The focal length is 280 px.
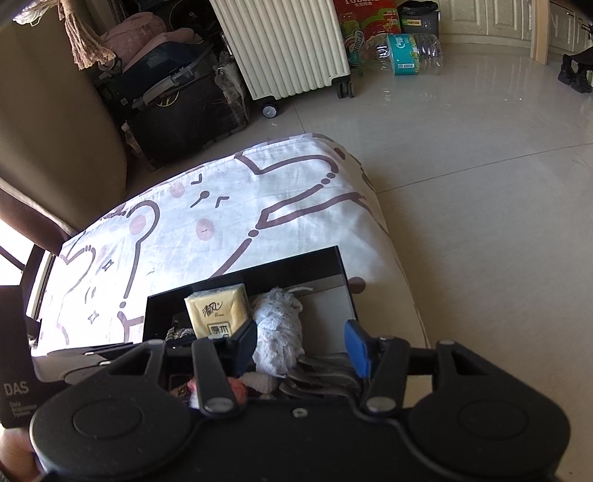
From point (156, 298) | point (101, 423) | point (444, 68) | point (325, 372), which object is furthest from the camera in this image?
point (444, 68)

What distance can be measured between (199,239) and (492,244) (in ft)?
1.658

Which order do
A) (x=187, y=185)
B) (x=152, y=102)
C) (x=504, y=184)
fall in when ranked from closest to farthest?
(x=187, y=185) → (x=504, y=184) → (x=152, y=102)

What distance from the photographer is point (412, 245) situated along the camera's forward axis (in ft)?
1.557

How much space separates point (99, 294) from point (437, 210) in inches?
25.52

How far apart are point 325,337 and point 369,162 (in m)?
0.492

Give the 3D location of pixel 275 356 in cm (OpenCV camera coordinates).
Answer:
(-2.1, 7.8, 20.8)

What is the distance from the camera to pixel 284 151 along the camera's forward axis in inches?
16.64

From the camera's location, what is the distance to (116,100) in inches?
33.13

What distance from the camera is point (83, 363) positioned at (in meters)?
0.138

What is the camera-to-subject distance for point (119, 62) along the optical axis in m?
0.587

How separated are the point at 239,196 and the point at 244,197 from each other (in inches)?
0.43

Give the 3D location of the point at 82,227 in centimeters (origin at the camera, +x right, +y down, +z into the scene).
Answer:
(-59.3, -8.2, 56.8)

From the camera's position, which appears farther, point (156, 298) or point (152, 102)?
point (152, 102)

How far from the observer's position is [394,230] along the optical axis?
501 mm

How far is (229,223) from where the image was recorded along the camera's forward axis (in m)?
0.372

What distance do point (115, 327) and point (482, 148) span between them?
2.813 ft

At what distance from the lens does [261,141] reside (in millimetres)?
792

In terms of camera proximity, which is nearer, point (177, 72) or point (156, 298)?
point (156, 298)

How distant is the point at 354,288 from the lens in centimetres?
27.7

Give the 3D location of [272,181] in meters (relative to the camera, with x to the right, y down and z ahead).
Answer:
(-0.044, -0.111, 0.393)

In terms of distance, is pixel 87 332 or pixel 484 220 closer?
pixel 87 332

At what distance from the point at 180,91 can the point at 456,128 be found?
2.711 feet
